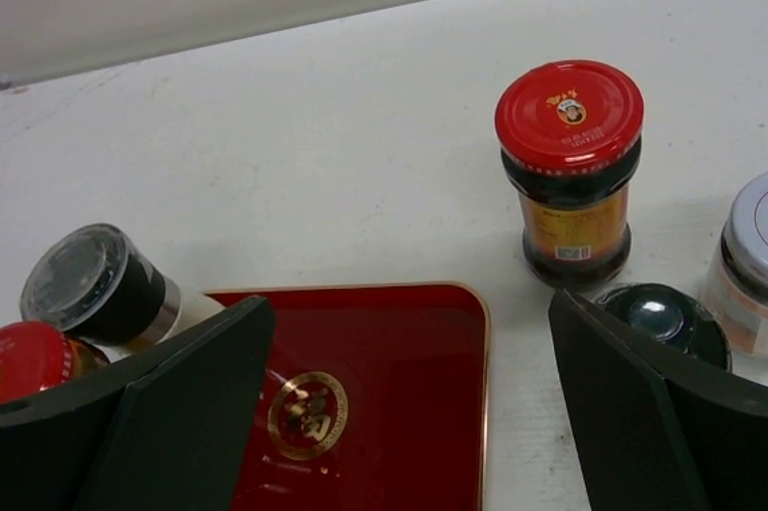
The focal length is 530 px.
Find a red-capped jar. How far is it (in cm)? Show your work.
Pixel: (569, 118)
Endpoints: (507, 175), (632, 175)
Span in pixels = 632 − 507 = 125 px
True span ≈ 5.8 cm
Distance = focal length × true span ÷ span in pixels = 530 × 5.8 ÷ 125 = 24.6 cm
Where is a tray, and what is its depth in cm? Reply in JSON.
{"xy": [364, 460], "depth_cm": 31.0}
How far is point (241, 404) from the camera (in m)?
0.126
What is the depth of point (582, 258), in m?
0.297
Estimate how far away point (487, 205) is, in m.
0.386
